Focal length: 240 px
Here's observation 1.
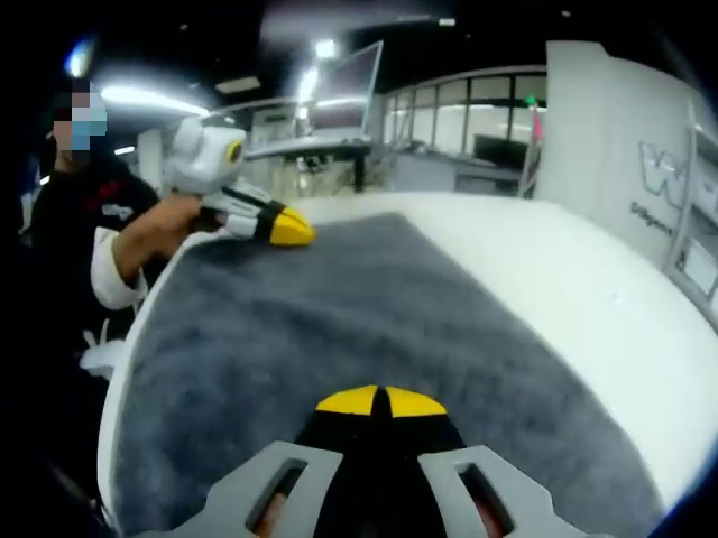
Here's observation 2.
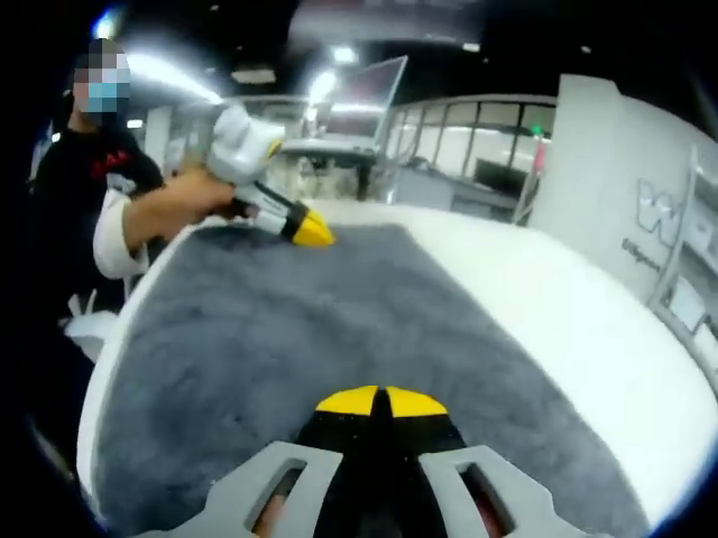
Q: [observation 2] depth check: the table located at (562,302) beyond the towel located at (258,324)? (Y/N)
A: Y.
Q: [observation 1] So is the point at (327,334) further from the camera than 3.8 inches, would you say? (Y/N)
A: Y.
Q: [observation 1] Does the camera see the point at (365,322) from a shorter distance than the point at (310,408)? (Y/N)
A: N.
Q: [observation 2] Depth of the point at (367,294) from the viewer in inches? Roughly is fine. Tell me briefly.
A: Looks like 9 inches.
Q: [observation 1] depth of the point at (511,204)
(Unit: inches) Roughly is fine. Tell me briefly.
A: Around 23 inches.
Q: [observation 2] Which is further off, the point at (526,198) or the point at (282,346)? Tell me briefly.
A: I'd go with the point at (526,198).
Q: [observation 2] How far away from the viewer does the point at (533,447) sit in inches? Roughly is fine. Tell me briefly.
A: Roughly 4 inches.
